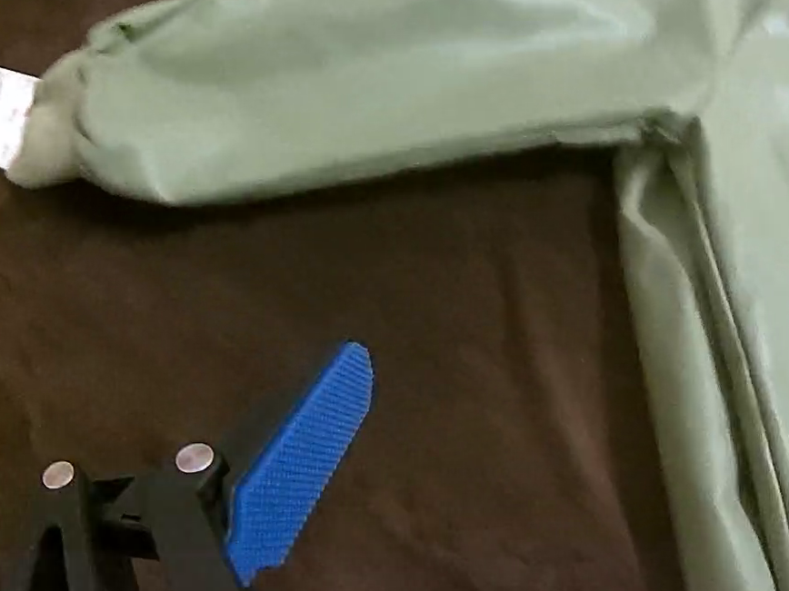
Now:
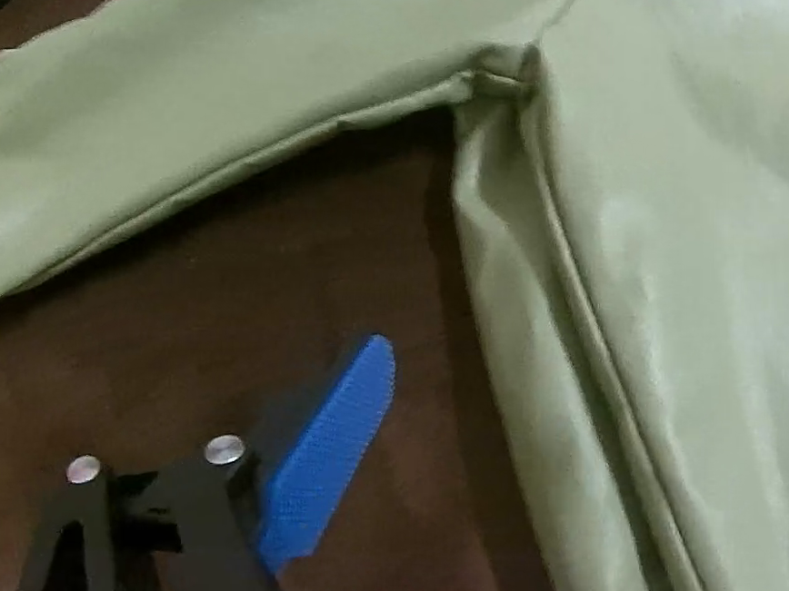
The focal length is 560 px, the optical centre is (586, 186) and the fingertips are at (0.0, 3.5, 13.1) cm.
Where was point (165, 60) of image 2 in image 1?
[377, 52]
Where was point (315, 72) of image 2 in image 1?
[514, 96]
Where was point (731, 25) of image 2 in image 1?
out of view
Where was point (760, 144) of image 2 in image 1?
out of view
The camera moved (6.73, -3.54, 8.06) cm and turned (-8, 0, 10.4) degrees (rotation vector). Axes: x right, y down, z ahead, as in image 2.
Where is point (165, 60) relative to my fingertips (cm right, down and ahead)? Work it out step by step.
Match in image 1: (377, 52)
Lens distortion: too large to triangulate
Depth ≈ 21.1 cm
Right of the camera ≈ -20.6 cm
Down from the camera ≈ -6.1 cm
Offset = (right, down, depth) − fingertips = (-20.6, -6.1, 21.1) − (0.0, 3.5, 13.1) = (-20.6, -9.6, 8.0) cm
Between the fingers? no
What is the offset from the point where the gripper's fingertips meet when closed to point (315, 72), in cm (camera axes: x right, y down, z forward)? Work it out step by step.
Match in image 1: (514, 96)
Lens distortion: too large to triangulate
Depth ≈ 22.7 cm
Right of the camera ≈ -12.2 cm
Down from the camera ≈ -5.1 cm
Offset = (right, down, depth) − fingertips = (-12.2, -5.1, 22.7) − (0.0, 3.5, 13.1) = (-12.2, -8.6, 9.6) cm
Between the fingers? no
